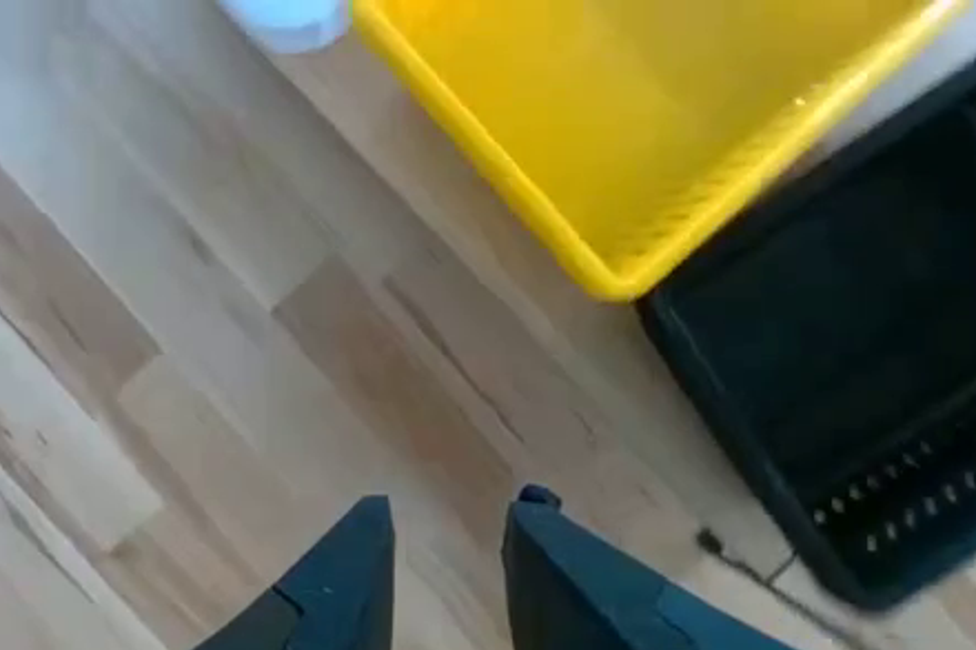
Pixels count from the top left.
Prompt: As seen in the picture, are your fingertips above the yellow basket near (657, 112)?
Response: no

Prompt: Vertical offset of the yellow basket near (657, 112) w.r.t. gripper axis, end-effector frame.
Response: 2.5 in up

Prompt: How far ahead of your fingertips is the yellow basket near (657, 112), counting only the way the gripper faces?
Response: 8.8 in

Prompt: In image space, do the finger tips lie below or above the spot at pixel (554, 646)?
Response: above

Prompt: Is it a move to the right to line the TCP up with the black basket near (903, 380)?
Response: yes

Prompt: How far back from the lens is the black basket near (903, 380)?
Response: 11.9 in

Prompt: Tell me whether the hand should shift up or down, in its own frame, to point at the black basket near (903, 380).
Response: down

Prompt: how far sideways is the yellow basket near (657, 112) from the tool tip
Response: 4.0 in to the right

